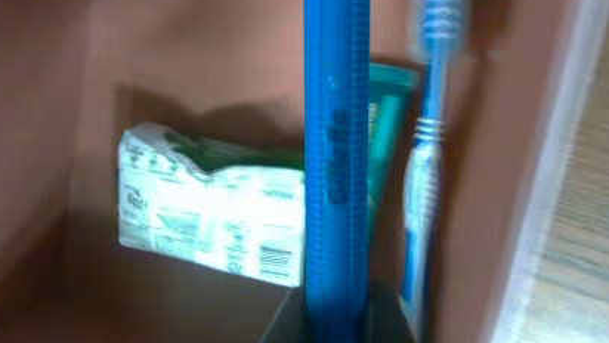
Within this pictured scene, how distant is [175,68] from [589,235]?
0.658 feet

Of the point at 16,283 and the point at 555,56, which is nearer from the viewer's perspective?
the point at 555,56

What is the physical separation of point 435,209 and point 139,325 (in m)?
0.158

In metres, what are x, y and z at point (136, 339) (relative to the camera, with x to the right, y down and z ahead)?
(-0.081, 0.081, 0.240)

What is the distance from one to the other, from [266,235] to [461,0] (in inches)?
4.77

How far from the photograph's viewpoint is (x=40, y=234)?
0.236m

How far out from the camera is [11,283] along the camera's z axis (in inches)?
8.76

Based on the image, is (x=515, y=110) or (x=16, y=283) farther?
(x=16, y=283)

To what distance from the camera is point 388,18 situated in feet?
0.665

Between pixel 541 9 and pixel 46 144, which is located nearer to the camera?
pixel 541 9

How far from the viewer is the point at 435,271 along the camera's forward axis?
0.220 metres

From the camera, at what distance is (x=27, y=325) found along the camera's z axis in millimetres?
230

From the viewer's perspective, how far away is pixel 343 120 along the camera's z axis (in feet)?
0.235

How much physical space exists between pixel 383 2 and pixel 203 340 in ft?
0.602

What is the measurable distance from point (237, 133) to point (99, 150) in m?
0.073

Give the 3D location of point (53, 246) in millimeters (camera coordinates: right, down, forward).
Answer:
(-126, 37, 248)

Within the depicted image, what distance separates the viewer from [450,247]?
21.7 centimetres

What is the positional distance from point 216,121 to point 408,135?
3.52 inches

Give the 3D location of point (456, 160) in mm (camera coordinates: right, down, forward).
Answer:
(67, -5, 209)

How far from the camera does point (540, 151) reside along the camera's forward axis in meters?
0.202

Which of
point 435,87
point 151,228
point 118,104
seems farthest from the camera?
point 118,104

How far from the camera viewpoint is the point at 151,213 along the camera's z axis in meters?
0.210

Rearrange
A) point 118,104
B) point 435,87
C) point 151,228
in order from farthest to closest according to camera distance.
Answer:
point 118,104, point 151,228, point 435,87
